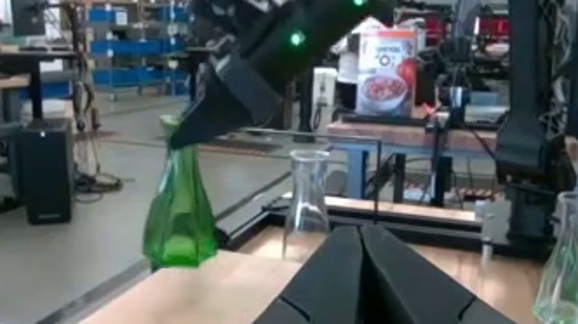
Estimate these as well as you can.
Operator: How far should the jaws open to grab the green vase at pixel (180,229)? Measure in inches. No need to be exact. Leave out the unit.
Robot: 2
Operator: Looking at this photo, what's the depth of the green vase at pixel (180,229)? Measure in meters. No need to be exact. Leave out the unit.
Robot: 0.50
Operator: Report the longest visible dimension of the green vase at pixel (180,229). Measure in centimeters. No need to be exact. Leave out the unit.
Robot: 11
